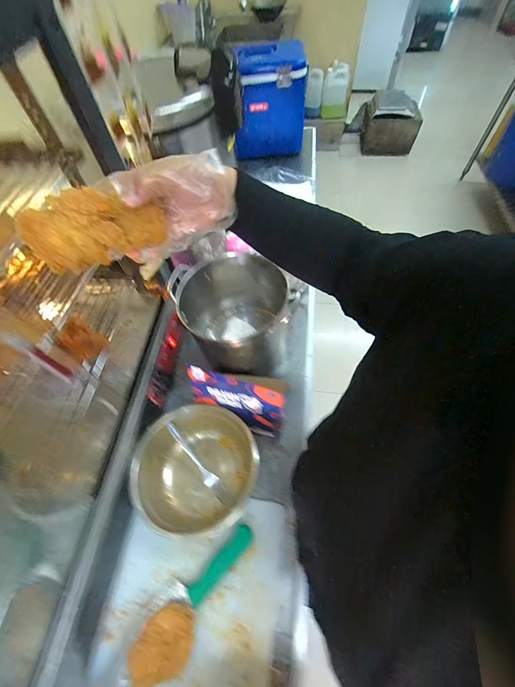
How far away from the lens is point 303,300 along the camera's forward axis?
73.8 cm

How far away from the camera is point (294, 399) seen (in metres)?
0.61

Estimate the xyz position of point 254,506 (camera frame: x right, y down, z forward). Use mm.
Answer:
(-5, 292, 510)

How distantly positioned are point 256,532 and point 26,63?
2.327 feet

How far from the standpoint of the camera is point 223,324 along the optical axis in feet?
2.42

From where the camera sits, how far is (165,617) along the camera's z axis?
1.360ft

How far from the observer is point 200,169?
26.9 cm

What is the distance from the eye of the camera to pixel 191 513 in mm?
504

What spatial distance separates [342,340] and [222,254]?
29.5 cm

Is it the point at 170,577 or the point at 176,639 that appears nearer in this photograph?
the point at 176,639

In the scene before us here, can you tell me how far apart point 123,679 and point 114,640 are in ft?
0.15

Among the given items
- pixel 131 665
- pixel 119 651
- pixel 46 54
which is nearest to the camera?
pixel 46 54

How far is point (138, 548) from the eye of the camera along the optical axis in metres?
0.49

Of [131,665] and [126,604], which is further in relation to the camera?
[126,604]

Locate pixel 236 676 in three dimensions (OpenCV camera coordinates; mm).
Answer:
(-30, 481, 412)

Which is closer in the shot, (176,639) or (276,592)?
(176,639)

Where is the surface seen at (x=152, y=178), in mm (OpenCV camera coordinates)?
(-94, -147, 255)

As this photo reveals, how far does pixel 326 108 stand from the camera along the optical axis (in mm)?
2176

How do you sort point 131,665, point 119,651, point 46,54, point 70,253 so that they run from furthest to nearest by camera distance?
1. point 119,651
2. point 131,665
3. point 46,54
4. point 70,253

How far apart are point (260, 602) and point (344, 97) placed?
9.473ft

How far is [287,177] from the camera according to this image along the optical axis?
0.97 metres

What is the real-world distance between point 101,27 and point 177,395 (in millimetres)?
587

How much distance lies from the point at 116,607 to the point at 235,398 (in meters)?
0.38
